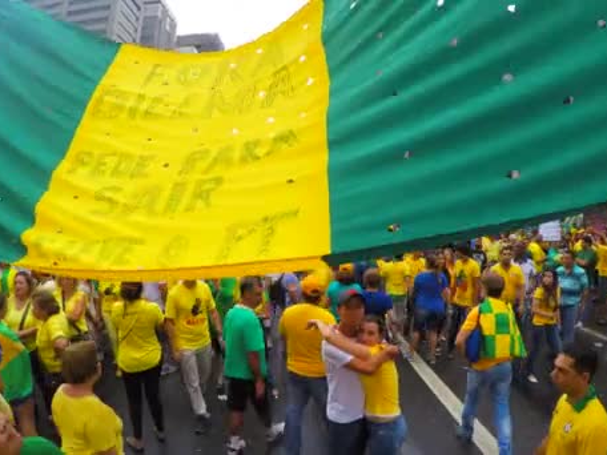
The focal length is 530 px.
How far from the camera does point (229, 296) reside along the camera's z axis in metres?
7.59

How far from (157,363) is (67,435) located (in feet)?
6.00

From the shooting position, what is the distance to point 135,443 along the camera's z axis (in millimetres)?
5360

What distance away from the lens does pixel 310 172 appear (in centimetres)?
187

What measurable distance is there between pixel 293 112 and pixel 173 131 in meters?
0.63

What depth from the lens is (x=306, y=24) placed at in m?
2.51

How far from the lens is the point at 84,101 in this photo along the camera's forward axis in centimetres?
278

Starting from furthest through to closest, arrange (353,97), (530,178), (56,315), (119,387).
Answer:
(119,387)
(56,315)
(353,97)
(530,178)

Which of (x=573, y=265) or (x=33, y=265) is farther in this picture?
(x=573, y=265)

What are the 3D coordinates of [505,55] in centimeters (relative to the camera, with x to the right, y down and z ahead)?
(61, -52, 158)

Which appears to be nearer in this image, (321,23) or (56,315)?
(321,23)

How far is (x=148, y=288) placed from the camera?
7812mm

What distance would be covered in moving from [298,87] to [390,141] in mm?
687

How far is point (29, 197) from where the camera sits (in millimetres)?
2390

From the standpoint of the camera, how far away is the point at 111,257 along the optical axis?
189 centimetres

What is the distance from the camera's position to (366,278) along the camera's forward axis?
21.4ft

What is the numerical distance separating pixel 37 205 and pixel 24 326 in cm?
367

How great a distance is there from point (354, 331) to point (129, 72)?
2332mm

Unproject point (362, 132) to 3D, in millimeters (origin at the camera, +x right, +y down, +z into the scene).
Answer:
(208, -333, 1853)

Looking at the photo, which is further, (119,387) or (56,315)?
(119,387)

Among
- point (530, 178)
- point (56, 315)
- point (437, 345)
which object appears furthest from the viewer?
point (437, 345)

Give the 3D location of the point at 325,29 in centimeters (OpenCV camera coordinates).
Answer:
(10, -88, 237)

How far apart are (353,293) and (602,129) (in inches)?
105
